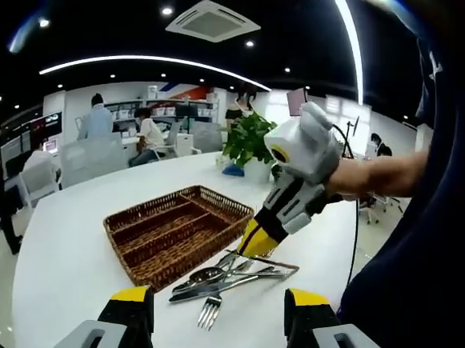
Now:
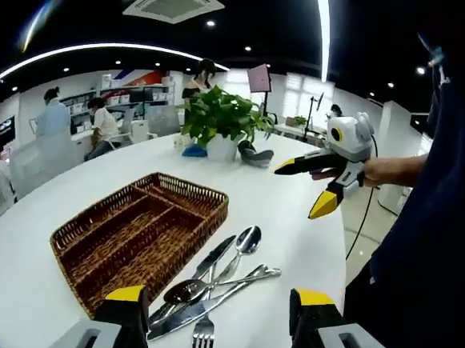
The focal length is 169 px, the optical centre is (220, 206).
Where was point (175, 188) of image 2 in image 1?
[213, 200]
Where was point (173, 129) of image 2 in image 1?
[215, 146]
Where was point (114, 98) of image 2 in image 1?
[160, 109]
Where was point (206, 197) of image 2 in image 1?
[237, 209]
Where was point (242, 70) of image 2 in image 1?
[283, 92]
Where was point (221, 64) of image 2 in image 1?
[262, 84]
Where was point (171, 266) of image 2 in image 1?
[200, 256]
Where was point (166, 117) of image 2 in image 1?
[210, 133]
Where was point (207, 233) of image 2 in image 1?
[233, 236]
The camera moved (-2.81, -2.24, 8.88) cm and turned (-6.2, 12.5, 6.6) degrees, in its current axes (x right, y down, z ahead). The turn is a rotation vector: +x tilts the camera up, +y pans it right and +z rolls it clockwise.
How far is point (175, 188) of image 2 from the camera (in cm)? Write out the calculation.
In image 1: (213, 200)
Lens distortion: small
With the camera's turn undone = (213, 200) rotated by (6.2, -12.5, -6.6) degrees = (173, 184)
Shift in y = 184 - 188 = -4 px, too small to triangulate
Depth ≈ 45.1 cm
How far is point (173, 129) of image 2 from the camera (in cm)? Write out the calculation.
In image 1: (215, 146)
Lens distortion: too large to triangulate
Depth ≈ 225.4 cm
